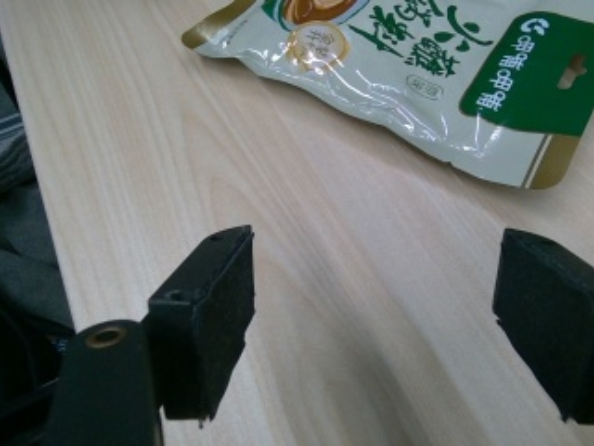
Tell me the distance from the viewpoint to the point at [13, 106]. 43.8 in.
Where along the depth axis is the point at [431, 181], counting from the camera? 6.2 in.
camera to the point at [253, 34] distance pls 7.7 in.
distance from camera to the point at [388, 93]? 6.7 in.
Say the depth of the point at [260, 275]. 5.9 in.
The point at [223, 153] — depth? 7.0 in.
